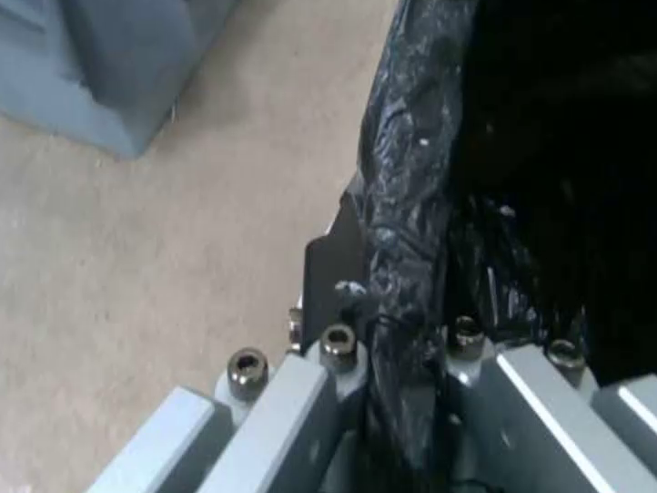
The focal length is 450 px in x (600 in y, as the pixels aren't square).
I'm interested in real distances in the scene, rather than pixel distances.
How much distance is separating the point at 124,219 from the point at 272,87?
0.255 m

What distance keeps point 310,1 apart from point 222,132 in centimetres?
25.8

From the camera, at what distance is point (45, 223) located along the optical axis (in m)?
0.572

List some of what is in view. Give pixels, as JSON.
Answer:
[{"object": "liner", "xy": [412, 173]}]

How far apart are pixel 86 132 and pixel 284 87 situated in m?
0.281

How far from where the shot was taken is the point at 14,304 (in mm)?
521

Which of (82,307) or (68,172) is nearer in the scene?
(82,307)

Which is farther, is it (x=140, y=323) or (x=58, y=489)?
(x=140, y=323)

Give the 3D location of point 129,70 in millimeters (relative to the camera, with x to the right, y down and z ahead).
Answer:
(-221, -147, 486)

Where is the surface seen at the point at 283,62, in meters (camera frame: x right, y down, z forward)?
(-0.070, -0.214, 0.689)

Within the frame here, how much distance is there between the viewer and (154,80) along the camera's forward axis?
509 millimetres

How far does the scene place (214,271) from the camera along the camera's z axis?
0.529m

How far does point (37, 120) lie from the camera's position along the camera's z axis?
0.631 metres

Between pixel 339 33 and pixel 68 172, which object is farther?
pixel 339 33

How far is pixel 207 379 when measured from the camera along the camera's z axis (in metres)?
0.469

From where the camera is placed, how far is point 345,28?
71.7cm

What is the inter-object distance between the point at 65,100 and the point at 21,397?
282mm

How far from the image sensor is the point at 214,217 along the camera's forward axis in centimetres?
56.4
